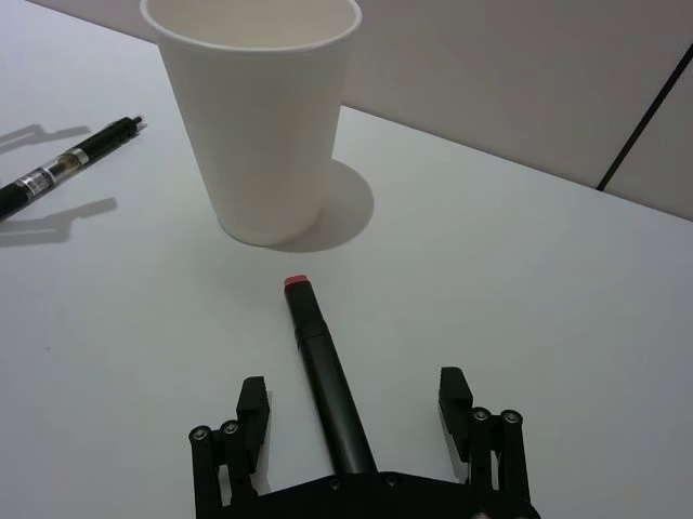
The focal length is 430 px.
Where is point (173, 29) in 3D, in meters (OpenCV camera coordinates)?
(-0.075, -0.103, 0.188)

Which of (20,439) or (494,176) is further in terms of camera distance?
(494,176)

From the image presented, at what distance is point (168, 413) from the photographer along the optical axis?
0.183 metres

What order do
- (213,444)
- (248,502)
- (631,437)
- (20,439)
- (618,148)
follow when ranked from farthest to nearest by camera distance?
1. (618,148)
2. (631,437)
3. (20,439)
4. (213,444)
5. (248,502)

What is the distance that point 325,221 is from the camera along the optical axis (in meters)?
0.265

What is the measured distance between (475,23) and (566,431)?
9.63 inches

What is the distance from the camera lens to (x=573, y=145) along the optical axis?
0.972 ft

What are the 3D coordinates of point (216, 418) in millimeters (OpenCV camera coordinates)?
(-55, 68, 182)

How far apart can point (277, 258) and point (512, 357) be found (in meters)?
0.136

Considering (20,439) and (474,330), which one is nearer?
(20,439)

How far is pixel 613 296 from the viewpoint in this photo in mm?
243

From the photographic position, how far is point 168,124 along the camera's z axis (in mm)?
314

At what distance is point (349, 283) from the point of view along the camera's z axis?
236 millimetres

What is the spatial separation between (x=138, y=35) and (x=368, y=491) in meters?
0.450

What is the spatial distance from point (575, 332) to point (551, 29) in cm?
18.1

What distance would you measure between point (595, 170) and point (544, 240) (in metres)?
0.081

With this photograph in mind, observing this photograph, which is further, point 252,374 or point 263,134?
point 252,374

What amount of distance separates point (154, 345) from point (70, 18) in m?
0.393

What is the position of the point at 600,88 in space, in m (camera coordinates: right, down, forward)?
(0.161, -0.108, 0.265)

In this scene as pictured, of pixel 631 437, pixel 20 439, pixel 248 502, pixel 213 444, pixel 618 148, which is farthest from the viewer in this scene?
pixel 618 148

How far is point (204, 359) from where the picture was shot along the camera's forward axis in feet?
0.657

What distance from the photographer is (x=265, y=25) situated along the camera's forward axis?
209 millimetres

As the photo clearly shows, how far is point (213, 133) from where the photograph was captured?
177mm
